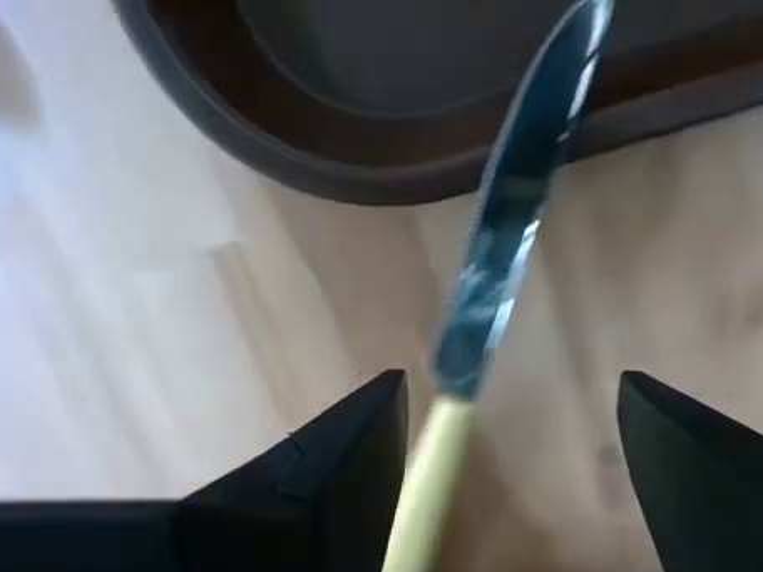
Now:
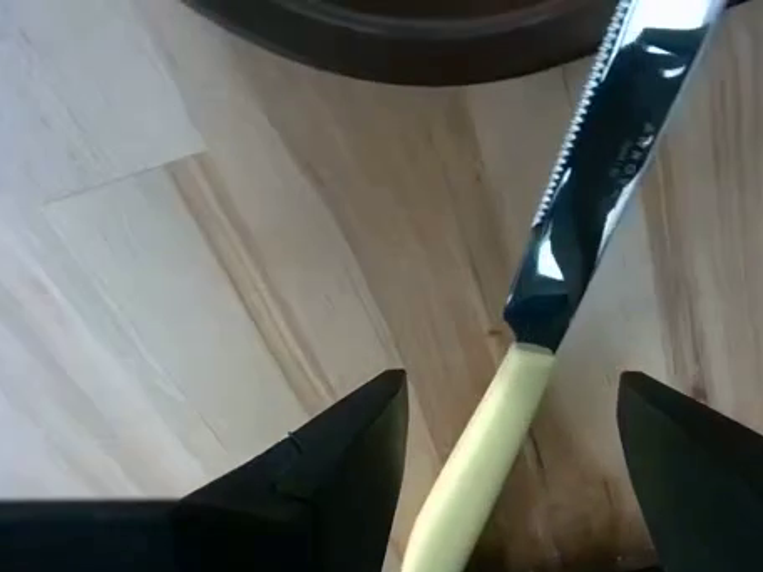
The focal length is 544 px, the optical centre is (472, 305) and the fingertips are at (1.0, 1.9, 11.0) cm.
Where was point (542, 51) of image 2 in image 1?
[460, 181]
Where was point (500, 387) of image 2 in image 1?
[432, 428]
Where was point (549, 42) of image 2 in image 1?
[463, 175]
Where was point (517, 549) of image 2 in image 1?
out of view
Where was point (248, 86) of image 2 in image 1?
[270, 199]
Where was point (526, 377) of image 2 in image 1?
[452, 420]
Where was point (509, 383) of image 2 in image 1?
[439, 425]
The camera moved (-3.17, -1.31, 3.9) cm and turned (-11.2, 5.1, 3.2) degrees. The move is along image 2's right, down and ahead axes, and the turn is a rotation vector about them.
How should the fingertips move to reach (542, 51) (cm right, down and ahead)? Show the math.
Match in image 1: (460, 181)
Lens distortion: small
Without the rotation = (460, 181) rotated by (11.2, -5.1, -3.2) degrees = (398, 63)
Parallax in x = 398 - 542 = -144 px
Pixels from centre = 398 - 472 = -74 px
Depth = (focal length · move right - pixels from centre · move ahead) / parallax = (544 · (-3.17) - (-74) · 3.9) / (-144) = (-1724.48 - (-288.6)) / (-144) = -1435.88 / (-144) = 10.0 cm
Right of the camera = (x - centre x) · depth / focal length = (542 - 472) · 10.0 / 544 = 1.3 cm
Down from the camera = (y - centre y) · depth / focal length = (51 - 305) · 10.0 / 544 = -4.7 cm
Offset = (right, down, depth) - fingertips = (1.3, -4.7, 10.0) - (1.0, 1.9, 11.0) = (0.3, -6.6, -1.0) cm
Between the fingers? no
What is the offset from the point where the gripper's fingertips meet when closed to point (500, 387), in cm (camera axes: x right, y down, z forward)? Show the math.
Match in image 1: (432, 428)
Lens distortion: small
Without the rotation = (432, 428) rotated by (11.2, -5.1, -3.2) degrees = (388, 324)
Parallax in x = 388 - 500 = -112 px
Pixels from centre = 388 - 472 = -84 px
Depth = (focal length · move right - pixels from centre · move ahead) / parallax = (544 · (-3.17) - (-84) · 3.9) / (-112) = (-1724.48 - (-327.6)) / (-112) = -1396.88 / (-112) = 12.5 cm
Right of the camera = (x - centre x) · depth / focal length = (500 - 472) · 12.5 / 544 = 0.6 cm
Down from the camera = (y - centre y) · depth / focal length = (387 - 305) · 12.5 / 544 = 1.9 cm
Offset = (right, down, depth) - fingertips = (0.6, 1.9, 12.5) - (1.0, 1.9, 11.0) = (-0.4, 0.0, 1.5) cm
Between the fingers? maybe
